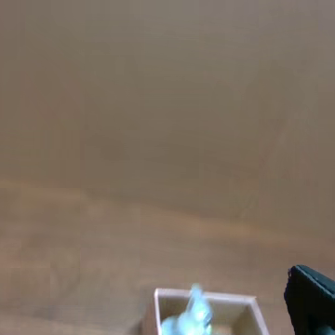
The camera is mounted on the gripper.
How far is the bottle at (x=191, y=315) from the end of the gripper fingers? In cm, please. 39.4
